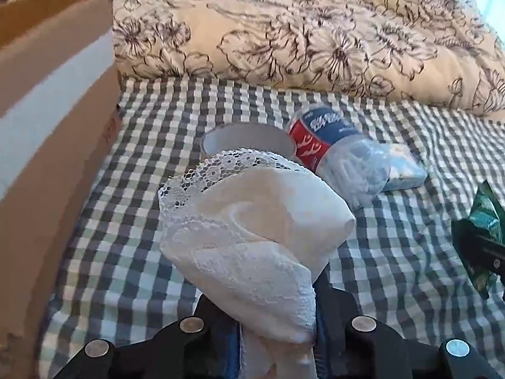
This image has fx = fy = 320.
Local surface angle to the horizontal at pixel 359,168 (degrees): 58
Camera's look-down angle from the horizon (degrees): 43
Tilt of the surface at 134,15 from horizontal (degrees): 12
